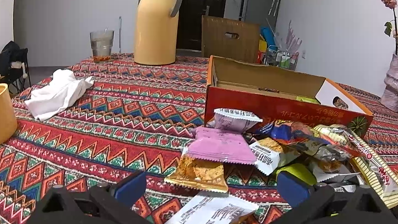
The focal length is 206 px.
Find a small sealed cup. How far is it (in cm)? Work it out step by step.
Location: (234, 118)
Endpoints: (214, 116), (254, 124)
Apparent size = √((254 - 214)² + (124 - 116)²) = 41 px
Physical size ≈ 5.3 cm
Distance from the camera = focal length · physical size / apparent size = 206 · 5.3 / 41 = 26.6 cm
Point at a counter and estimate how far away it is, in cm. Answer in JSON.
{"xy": [111, 131], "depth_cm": 27.6}
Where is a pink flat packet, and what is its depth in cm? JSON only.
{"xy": [221, 144], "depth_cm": 22.4}
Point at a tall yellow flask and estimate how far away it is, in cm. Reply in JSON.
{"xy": [156, 21], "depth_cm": 53.3}
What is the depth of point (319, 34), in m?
1.538
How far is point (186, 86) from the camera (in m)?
0.465
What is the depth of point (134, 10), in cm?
227.8
